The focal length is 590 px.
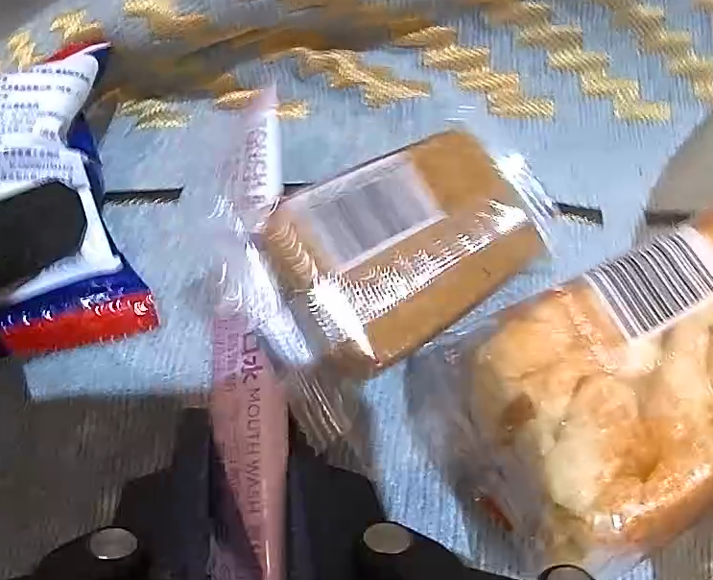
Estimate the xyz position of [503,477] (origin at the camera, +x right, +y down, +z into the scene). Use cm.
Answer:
(2.7, 3.3, 10.0)

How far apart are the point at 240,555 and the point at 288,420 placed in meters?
0.027

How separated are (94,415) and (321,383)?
57 millimetres

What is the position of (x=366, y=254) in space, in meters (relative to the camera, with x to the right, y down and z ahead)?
(0.002, -0.007, 0.117)

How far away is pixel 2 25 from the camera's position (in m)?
0.155

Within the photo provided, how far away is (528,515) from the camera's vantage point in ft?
0.315

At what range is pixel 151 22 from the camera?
14.3 cm

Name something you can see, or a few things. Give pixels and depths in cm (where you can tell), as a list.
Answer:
- wrapped brown biscuit (408, 240)
- pink mouthwash stick (254, 461): 9.7 cm
- wrapped golden pastry (653, 365)

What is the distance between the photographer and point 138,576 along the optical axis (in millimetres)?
69

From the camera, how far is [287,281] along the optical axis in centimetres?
11.6

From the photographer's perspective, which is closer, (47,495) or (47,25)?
(47,495)

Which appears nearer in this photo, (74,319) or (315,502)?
(315,502)

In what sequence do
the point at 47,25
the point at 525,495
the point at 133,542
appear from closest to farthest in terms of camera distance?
the point at 133,542
the point at 525,495
the point at 47,25

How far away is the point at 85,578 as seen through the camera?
64 millimetres

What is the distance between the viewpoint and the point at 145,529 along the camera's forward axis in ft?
0.258

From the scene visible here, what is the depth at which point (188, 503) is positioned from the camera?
0.085 meters

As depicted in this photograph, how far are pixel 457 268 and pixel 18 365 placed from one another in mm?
112

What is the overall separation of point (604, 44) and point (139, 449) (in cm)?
14.6
